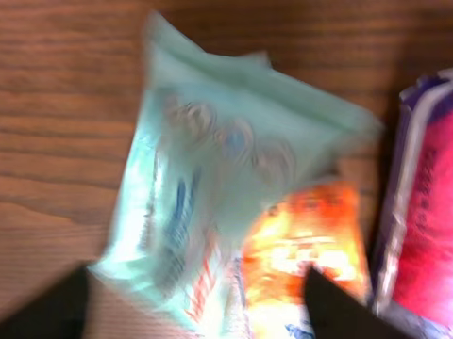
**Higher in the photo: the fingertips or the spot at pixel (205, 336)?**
The fingertips are higher in the photo.

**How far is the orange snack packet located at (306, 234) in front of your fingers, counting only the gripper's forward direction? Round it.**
3 cm or so.

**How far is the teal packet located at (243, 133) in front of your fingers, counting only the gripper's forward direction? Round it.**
7 cm or so.

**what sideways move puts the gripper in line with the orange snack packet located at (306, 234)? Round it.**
5 cm to the right, roughly.

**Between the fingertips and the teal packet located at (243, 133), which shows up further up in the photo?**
The teal packet located at (243, 133) is further up in the photo.

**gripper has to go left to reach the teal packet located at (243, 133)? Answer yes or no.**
No

